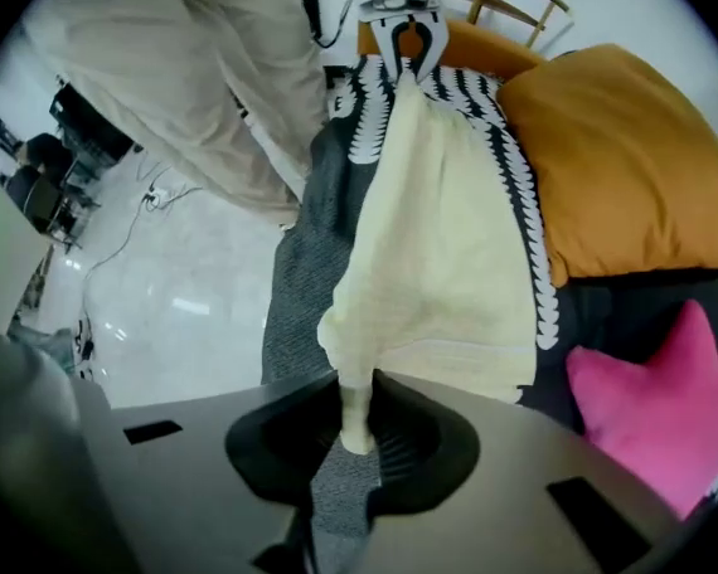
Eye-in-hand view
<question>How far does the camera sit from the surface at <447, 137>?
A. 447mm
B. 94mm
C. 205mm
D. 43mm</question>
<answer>C</answer>
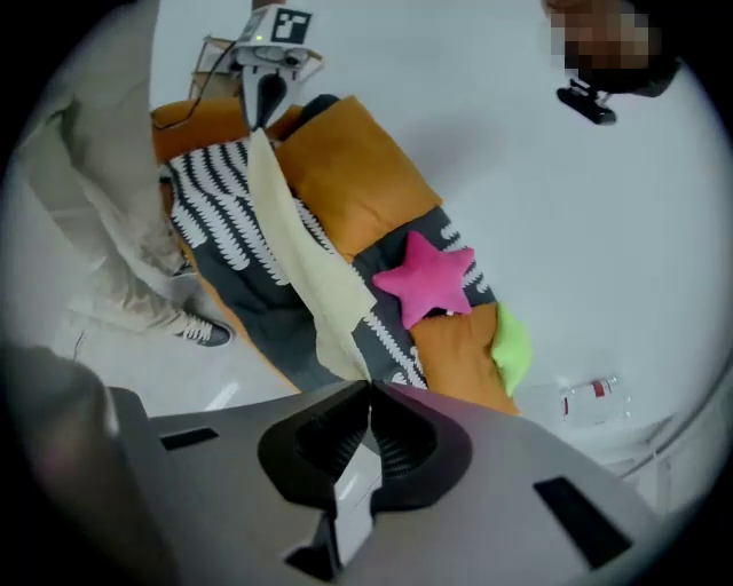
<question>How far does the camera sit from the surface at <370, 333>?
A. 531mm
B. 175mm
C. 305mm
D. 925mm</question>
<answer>A</answer>
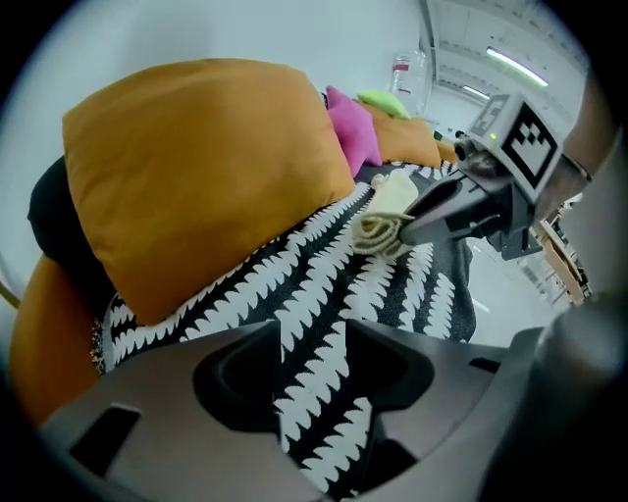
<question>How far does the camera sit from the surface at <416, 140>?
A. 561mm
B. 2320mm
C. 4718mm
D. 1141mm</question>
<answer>A</answer>
